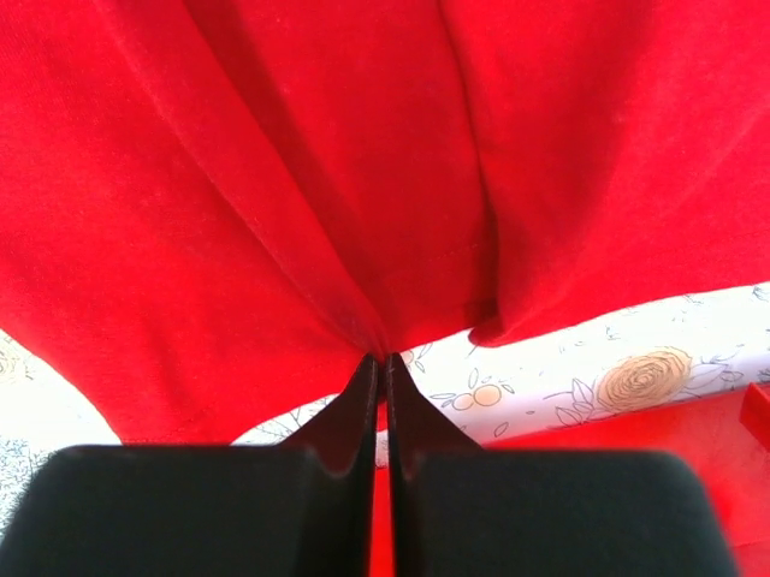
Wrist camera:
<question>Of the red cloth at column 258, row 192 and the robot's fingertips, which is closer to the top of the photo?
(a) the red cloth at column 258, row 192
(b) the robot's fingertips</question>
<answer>a</answer>
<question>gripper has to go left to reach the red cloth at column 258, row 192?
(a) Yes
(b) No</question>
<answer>a</answer>
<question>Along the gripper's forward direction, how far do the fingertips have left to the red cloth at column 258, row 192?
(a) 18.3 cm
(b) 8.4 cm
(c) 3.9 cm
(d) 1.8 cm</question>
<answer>d</answer>
